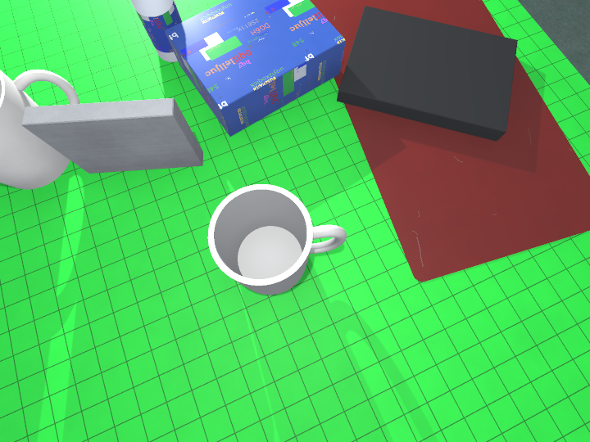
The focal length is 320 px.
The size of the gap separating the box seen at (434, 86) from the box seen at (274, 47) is 6 millimetres.
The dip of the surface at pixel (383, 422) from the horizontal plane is 0°.
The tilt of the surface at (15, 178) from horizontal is 84°.
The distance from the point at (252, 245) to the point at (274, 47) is 214 millimetres.
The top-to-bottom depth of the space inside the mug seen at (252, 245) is 98 millimetres.
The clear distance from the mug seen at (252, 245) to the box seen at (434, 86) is 168 millimetres.
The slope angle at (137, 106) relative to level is 0°.
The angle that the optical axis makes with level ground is 73°.
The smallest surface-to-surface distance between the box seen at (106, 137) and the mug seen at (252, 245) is 93 millimetres.
